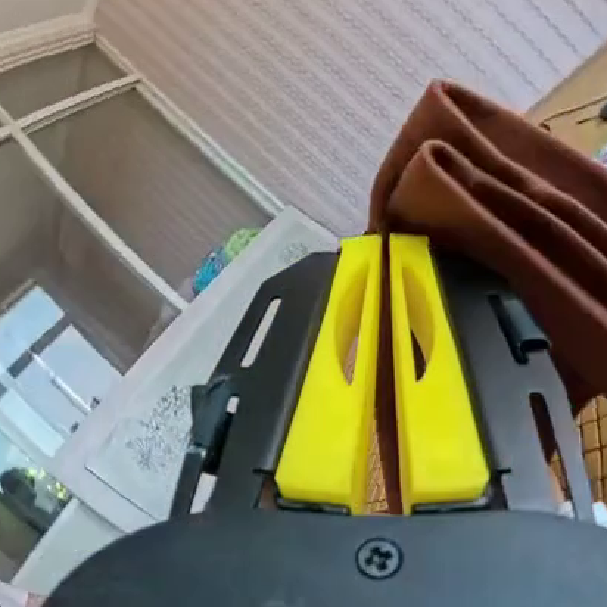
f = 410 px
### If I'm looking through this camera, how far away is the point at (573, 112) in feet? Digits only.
3.6

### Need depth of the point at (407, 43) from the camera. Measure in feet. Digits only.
5.5

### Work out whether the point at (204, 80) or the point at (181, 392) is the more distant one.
point at (204, 80)

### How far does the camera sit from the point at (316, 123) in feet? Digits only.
7.2

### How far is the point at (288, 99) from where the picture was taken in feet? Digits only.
7.1

